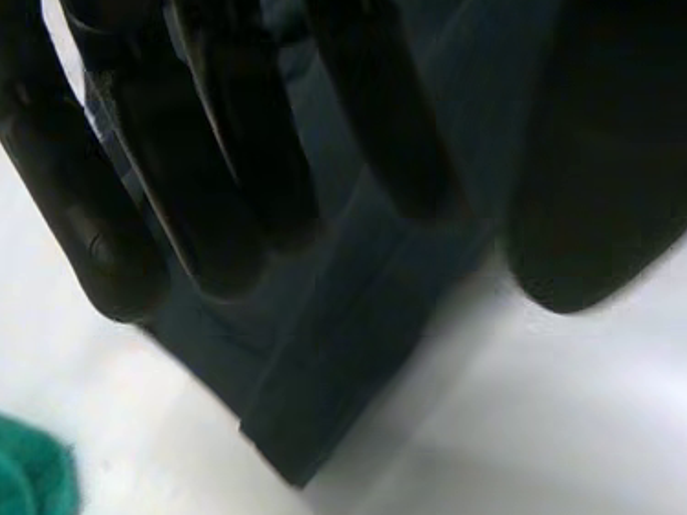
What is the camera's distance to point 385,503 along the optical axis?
0.246 metres

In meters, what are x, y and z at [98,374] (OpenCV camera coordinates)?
(-0.127, 0.061, 0.363)

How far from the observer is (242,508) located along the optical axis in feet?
0.896

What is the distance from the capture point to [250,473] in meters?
0.281

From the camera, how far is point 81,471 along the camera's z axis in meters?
0.329

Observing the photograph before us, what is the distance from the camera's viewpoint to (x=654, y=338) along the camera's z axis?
23.4 centimetres

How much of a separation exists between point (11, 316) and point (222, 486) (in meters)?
0.230

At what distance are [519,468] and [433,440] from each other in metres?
0.033

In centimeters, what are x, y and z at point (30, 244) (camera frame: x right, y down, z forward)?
(-21.2, -0.8, 48.0)

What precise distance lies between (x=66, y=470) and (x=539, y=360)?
0.222 metres

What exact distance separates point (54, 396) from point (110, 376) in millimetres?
41

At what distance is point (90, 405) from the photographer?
35.1cm

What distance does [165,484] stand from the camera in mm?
299

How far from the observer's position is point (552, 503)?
21.9 cm

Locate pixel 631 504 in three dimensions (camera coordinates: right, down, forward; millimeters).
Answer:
(85, 73, 209)

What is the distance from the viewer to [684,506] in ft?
0.663

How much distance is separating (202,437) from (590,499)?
0.533 feet

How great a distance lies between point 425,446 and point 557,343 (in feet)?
0.191
